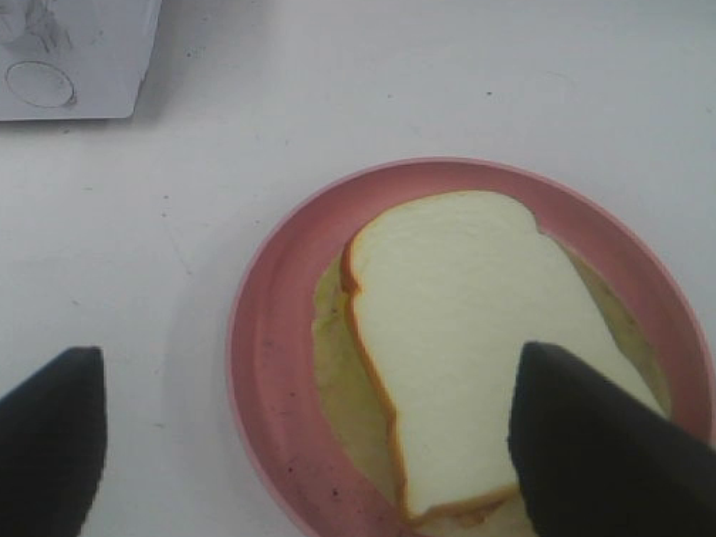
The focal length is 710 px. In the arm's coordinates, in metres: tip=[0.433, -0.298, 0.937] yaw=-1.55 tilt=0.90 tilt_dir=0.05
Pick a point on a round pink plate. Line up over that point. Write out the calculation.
Round pink plate: pixel (267, 370)
Spot straight below the gripper: (312, 532)
Offset right in the picture ≈ -0.021 m
Offset up in the picture ≈ 0.071 m
Picture right, in the arm's axes = (cos(yaw), sin(yaw)) = (cos(-1.55), sin(-1.55)) = (0.021, -1.000)
Picture up, in the arm's axes = (-sin(yaw), cos(yaw)) = (1.000, 0.021)
Move = offset right * picture right + offset up * picture up = -0.021 * (0.021, -1.000) + 0.071 * (1.000, 0.021) = (0.071, 0.022) m
New position = tip + move = (0.433, -0.298) + (0.071, 0.022) = (0.504, -0.276) m
Length of the move = sqrt(0.071^2 + 0.022^2) = 0.074 m
Already lined up (within 0.02 m)? 0.074 >= 0.02, so no
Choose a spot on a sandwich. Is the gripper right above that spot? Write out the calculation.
Sandwich: pixel (465, 341)
Spot straight below the gripper: (312, 532)
Offset right in the picture ≈ 0.064 m
Offset up in the picture ≈ 0.069 m
Picture right, in the arm's axes = (cos(yaw), sin(yaw)) = (cos(-1.55), sin(-1.55)) = (0.021, -1.000)
Picture up, in the arm's axes = (-sin(yaw), cos(yaw)) = (1.000, 0.021)
Move = offset right * picture right + offset up * picture up = 0.064 * (0.021, -1.000) + 0.069 * (1.000, 0.021) = (0.070, -0.063) m
New position = tip + move = (0.433, -0.298) + (0.070, -0.063) = (0.503, -0.361) m
Length of the move = sqrt(0.070^2 + (-0.063)^2) = 0.094 m
Lined up (within 0.02 m)? 0.094 >= 0.02, so no
